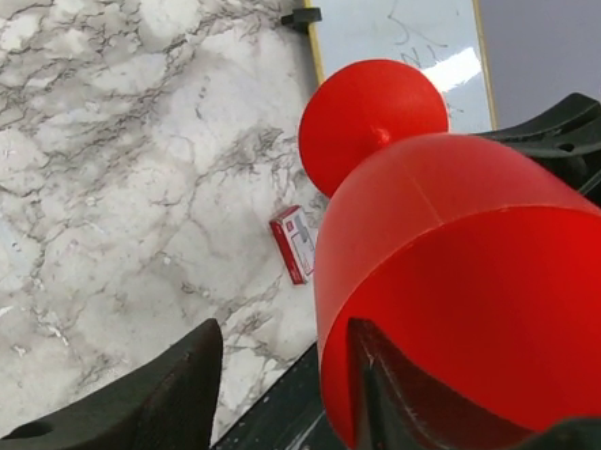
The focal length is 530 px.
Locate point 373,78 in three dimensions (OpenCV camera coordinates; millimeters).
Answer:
(33, -67, 249)

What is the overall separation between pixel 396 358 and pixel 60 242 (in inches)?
11.85

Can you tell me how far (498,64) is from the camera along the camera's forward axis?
0.738m

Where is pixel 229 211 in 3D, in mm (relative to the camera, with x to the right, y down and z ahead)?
(-63, -11, 474)

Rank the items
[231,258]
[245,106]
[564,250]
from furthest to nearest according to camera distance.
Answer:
[245,106]
[231,258]
[564,250]

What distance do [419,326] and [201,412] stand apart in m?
0.062

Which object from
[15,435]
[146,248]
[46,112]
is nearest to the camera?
[15,435]

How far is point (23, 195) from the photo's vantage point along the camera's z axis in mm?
336

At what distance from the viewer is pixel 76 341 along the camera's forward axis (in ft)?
1.142

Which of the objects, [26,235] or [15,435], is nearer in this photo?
[15,435]

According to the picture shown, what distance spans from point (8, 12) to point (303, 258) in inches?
12.11

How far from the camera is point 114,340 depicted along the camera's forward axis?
0.370 meters

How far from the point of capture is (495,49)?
0.733 m

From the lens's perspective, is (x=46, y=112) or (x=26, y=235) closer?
(x=26, y=235)

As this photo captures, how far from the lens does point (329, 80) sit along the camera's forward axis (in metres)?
0.249

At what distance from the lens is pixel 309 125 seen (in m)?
0.257

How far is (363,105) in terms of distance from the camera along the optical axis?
0.250 meters

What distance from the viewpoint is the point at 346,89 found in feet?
0.818

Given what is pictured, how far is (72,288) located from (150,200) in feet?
0.301

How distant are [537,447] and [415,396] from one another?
0.176 ft

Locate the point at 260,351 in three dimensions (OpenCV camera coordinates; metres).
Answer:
(-0.036, 0.115, 0.480)

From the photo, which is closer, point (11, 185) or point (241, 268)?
point (11, 185)
